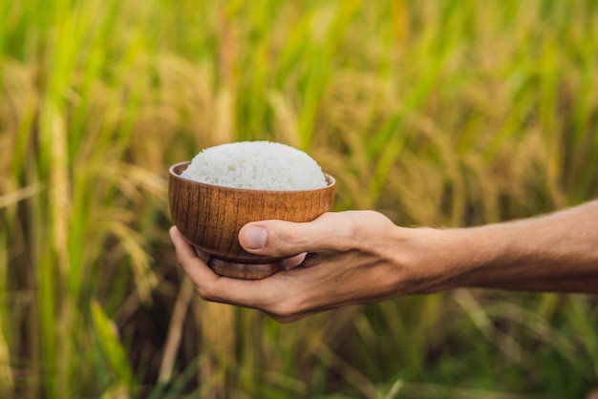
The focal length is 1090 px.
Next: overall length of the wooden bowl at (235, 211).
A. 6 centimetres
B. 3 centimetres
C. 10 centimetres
C. 10 centimetres
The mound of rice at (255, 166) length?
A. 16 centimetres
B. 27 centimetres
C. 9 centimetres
C. 9 centimetres
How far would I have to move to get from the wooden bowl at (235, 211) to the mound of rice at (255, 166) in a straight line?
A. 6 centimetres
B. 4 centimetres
B. 4 centimetres
